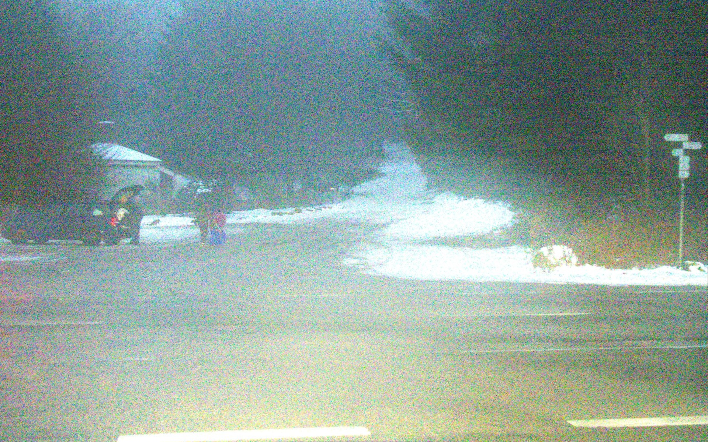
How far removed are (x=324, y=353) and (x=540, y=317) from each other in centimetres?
442

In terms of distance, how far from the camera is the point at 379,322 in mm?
15019

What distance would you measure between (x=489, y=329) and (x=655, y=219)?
701 inches

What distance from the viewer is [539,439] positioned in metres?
7.85

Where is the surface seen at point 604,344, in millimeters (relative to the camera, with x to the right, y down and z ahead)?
(2526, 1265, 12603)

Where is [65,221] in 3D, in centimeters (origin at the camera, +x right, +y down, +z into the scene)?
(-902, 14, 3988)

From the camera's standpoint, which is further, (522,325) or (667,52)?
(667,52)

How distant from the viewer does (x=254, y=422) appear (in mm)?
8423

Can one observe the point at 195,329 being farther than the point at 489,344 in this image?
Yes

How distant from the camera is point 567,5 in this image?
38234 millimetres

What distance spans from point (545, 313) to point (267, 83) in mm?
56185

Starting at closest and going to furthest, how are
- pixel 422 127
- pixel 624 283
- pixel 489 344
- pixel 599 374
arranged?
pixel 599 374 → pixel 489 344 → pixel 624 283 → pixel 422 127

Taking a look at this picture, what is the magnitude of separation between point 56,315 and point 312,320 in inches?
122

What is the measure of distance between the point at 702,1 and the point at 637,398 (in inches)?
1142

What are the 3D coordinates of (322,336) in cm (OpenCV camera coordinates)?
(-31, 127, 1353)

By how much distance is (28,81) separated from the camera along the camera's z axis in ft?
145

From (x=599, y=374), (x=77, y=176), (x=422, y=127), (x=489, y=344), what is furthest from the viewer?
(x=77, y=176)

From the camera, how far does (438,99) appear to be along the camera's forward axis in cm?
4342

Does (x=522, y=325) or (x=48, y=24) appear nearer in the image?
(x=522, y=325)

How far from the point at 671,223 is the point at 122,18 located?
2375 cm

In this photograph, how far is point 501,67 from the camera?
39.1 meters

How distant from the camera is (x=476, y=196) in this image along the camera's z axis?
40498mm

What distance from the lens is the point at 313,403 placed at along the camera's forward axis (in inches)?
359
